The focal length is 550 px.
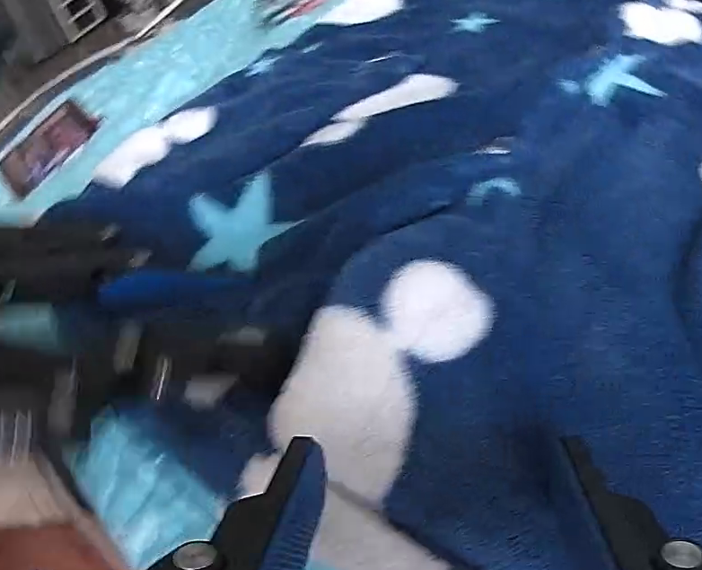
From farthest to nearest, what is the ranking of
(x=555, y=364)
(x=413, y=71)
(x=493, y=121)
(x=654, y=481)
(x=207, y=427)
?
(x=413, y=71) > (x=493, y=121) > (x=207, y=427) > (x=555, y=364) > (x=654, y=481)

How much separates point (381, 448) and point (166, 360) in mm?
60

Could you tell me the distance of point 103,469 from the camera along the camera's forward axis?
0.566 feet

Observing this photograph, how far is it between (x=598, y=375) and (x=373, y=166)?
0.383 feet

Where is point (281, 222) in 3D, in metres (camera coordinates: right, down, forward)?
(-0.026, -0.023, 0.202)

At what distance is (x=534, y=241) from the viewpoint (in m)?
0.15

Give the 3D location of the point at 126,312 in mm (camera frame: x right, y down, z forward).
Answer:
(-69, 8, 161)

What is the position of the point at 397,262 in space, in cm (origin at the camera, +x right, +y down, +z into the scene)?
(1.3, -0.6, 15.5)

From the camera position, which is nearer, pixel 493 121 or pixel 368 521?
pixel 368 521

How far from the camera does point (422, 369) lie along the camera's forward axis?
5.41 inches

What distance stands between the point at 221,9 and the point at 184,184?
2.840 ft

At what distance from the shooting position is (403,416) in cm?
13.3

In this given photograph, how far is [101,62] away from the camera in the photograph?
102.5 cm

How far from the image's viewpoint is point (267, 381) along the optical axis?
0.512 ft

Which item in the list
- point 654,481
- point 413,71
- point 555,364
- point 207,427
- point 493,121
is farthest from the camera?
point 413,71

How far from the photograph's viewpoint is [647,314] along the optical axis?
5.00 inches

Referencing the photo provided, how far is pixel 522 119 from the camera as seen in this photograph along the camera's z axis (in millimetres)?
196

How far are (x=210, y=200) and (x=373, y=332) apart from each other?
0.11m

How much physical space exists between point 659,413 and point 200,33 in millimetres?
960

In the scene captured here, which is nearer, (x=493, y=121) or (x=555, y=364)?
(x=555, y=364)

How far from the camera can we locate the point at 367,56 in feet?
0.92

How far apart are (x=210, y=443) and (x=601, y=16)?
0.873 feet

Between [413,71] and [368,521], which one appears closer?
[368,521]
